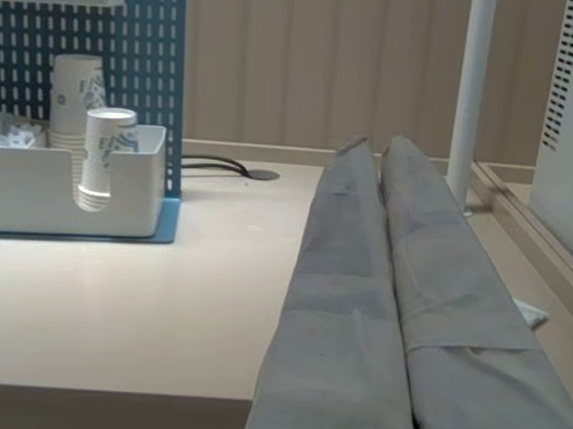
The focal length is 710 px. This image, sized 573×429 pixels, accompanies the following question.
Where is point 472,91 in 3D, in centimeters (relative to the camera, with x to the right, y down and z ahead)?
(25.1, -16.6, 94.2)

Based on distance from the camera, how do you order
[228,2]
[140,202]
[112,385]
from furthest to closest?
1. [228,2]
2. [140,202]
3. [112,385]

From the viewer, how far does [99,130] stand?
78.4 centimetres

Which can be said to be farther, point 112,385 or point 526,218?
point 526,218

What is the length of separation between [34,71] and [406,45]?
1.880ft

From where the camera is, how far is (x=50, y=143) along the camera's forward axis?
83.3 cm

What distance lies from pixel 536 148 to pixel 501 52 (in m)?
0.17

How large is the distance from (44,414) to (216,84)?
2.341 ft

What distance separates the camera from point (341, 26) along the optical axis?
1130 mm

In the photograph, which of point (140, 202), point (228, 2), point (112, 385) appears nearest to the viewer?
point (112, 385)

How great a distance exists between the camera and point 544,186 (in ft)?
3.05

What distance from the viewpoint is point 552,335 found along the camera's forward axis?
0.68 m

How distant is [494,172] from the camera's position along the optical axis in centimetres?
118.0

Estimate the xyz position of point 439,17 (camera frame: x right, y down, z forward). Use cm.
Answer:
(24.7, -31.6, 112.3)

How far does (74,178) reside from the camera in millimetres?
797

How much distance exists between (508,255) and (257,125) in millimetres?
497

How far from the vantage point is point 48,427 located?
1.819 feet

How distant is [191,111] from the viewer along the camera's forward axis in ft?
3.85

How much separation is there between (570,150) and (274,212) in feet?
1.25

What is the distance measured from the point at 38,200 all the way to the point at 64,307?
0.600 ft

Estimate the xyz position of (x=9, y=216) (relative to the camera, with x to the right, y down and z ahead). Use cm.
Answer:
(-30.3, 0.2, 79.7)
